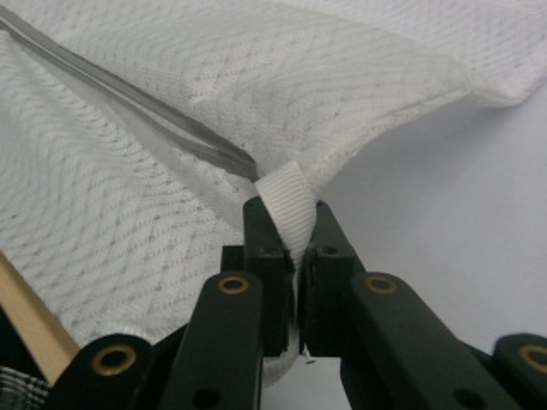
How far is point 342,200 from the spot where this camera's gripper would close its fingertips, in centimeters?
6.0

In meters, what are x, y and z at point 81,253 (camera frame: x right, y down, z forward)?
(-0.084, 0.021, 0.156)

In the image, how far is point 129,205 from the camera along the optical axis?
16.1 centimetres

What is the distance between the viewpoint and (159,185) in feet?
0.555

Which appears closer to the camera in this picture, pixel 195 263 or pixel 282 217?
pixel 282 217

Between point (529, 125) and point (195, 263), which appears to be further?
point (529, 125)

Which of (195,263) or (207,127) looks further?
(207,127)

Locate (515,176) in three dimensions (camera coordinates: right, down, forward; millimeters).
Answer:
(102, -12, 162)

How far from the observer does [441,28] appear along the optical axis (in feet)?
0.708

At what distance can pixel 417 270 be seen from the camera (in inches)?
5.75

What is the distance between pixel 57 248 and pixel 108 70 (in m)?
0.103

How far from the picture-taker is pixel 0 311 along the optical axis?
0.227 m

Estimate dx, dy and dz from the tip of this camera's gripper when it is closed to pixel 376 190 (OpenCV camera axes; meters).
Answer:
(0.043, -0.013, 0.053)

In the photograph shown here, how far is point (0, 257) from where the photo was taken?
0.183 metres

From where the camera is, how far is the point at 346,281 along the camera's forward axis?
0.252 ft

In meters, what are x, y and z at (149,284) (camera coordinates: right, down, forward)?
(-0.046, 0.030, 0.136)

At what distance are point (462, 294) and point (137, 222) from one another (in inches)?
5.14

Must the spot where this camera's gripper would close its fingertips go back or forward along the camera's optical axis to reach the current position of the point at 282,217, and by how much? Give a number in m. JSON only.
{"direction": "back", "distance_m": 0.021}

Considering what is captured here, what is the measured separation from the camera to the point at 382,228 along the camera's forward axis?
0.513 feet

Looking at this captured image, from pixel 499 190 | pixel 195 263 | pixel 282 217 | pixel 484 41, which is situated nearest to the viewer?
pixel 282 217

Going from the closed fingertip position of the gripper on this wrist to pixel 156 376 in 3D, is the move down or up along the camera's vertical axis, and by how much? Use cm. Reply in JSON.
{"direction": "down", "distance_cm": 2.1}

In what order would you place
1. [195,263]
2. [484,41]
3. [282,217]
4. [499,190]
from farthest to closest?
[484,41] > [499,190] > [195,263] > [282,217]

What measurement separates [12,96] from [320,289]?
0.718ft

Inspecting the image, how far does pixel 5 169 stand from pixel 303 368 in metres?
0.176

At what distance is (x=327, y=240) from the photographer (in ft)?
0.278

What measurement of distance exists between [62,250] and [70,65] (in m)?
0.119

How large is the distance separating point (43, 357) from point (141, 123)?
0.119m
